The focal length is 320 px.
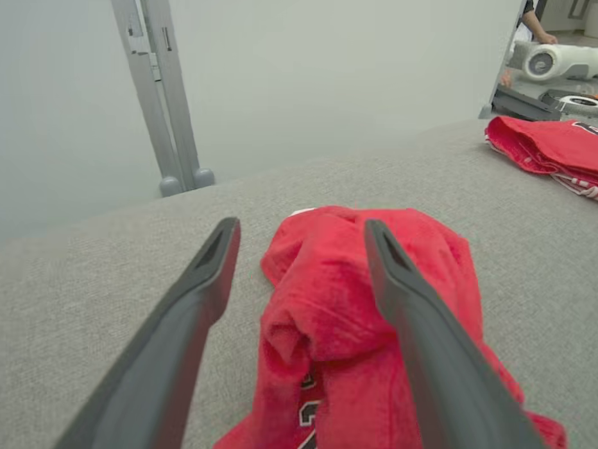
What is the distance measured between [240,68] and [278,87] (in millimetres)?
89

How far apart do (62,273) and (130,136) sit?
1.250ft

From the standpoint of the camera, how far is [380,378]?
0.122 meters

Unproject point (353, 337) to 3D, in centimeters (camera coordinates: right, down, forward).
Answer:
(2.1, 4.2, 12.0)

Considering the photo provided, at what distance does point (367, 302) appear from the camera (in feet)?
0.401

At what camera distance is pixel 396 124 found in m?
0.872

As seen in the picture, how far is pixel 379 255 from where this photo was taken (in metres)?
0.091

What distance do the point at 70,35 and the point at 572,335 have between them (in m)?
0.677

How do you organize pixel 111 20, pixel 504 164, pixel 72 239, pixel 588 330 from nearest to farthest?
pixel 588 330 < pixel 72 239 < pixel 504 164 < pixel 111 20

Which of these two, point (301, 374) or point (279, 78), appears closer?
point (301, 374)

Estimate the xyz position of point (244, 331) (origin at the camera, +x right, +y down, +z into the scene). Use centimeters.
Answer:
(-3.6, 7.2, 21.3)

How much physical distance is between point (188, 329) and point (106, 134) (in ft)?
1.938

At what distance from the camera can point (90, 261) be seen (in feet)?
0.867

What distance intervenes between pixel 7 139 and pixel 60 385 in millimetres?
486

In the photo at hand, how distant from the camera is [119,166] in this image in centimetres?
57.5

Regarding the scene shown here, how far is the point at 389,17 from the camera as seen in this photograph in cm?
67.2

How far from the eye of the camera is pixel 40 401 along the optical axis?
0.575 ft

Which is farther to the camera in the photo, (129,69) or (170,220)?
(129,69)

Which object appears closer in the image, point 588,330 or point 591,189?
point 588,330

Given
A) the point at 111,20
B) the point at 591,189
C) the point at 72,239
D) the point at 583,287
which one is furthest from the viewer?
the point at 111,20

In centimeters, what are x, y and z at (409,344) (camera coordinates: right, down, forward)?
(2.6, 2.8, 7.3)

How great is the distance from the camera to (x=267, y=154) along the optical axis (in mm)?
721

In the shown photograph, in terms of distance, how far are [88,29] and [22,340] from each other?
0.459 m
